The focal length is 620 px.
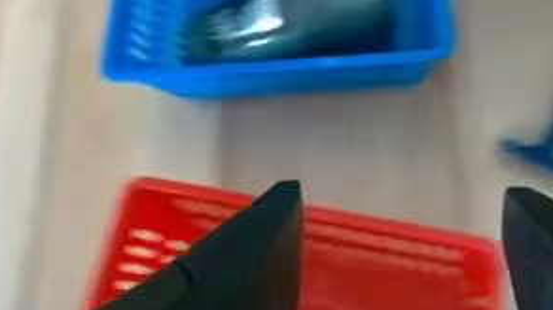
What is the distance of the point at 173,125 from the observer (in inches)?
12.93

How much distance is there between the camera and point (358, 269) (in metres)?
0.279

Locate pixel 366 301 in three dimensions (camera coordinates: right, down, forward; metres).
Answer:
(0.041, 0.065, 0.276)

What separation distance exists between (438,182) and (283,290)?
0.209 metres

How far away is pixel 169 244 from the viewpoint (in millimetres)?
275

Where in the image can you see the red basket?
(311,276)

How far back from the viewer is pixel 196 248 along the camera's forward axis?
0.082m

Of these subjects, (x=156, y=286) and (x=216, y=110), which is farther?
(x=216, y=110)

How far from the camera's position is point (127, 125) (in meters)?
0.335

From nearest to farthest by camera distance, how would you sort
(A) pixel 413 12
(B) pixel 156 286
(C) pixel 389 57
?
(B) pixel 156 286
(C) pixel 389 57
(A) pixel 413 12

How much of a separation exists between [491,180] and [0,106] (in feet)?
0.879

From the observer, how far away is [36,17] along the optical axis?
37.1 cm

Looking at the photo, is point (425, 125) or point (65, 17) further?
point (65, 17)

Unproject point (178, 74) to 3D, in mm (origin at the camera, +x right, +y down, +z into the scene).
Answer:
(-42, -36, 274)

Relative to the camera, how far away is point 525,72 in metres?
0.288

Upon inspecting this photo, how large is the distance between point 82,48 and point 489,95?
22.5 centimetres

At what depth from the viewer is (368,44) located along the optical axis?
28.3 centimetres

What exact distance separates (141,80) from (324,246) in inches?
4.33

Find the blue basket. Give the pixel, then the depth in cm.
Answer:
[286, 12], 28.3 cm
